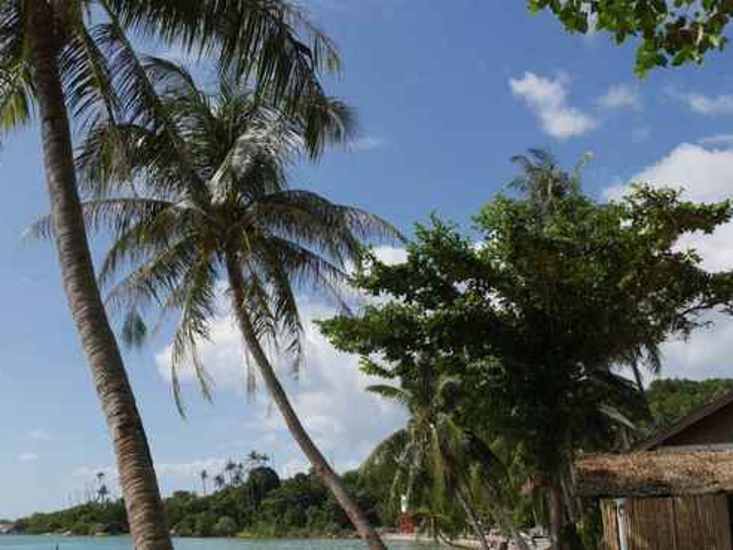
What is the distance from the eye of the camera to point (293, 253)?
51.3ft

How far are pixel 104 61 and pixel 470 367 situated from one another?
11.2m

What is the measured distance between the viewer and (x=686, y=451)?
15.1 meters

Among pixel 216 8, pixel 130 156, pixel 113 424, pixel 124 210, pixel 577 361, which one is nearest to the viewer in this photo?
pixel 113 424

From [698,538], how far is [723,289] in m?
4.38

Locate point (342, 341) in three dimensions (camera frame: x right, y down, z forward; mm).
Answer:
(-455, 1261, 17135)

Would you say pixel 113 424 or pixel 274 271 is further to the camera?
pixel 274 271

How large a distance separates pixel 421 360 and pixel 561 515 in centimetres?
411

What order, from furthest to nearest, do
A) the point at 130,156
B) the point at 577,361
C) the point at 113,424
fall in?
the point at 577,361, the point at 130,156, the point at 113,424

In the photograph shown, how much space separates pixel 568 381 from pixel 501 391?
1.39 meters

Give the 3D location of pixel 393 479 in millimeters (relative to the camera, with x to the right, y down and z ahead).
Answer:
(786, 6030, 26560)

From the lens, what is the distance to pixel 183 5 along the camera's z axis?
7.30m

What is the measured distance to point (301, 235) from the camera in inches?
604

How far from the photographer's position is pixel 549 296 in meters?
16.5

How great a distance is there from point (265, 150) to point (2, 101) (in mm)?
7075

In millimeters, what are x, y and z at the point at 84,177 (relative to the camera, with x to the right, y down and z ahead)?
(-3286, -1133, 10380)

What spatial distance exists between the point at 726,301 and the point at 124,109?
12.0m

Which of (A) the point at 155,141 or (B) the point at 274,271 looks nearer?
(A) the point at 155,141

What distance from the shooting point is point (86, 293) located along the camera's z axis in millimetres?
6043

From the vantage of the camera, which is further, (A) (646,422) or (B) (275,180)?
(A) (646,422)

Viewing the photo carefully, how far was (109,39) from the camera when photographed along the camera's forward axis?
7.82 m

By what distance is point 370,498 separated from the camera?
201 ft

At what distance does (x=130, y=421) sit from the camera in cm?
573
